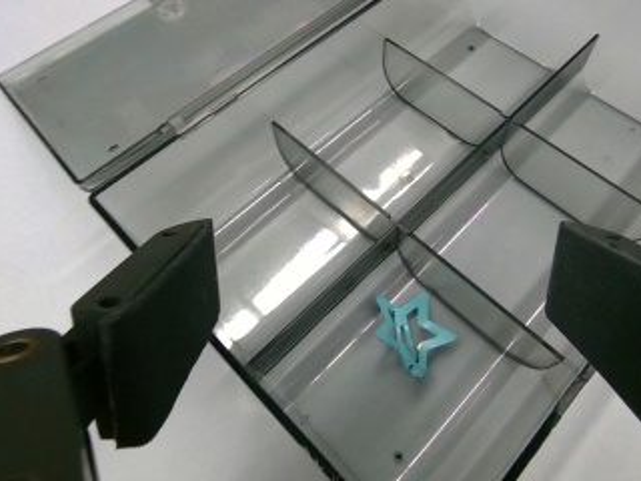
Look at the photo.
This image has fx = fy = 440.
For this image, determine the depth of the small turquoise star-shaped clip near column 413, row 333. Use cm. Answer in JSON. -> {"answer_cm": 14.2}
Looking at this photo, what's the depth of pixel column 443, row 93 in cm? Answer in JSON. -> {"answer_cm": 16.5}
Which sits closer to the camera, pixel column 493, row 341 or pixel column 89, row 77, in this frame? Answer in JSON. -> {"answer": "pixel column 493, row 341"}
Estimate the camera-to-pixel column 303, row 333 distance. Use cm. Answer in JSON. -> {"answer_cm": 14.2}
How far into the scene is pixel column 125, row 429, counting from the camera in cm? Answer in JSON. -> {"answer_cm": 6.7}
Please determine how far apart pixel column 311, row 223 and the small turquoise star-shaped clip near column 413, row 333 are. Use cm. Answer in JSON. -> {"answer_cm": 5.5}
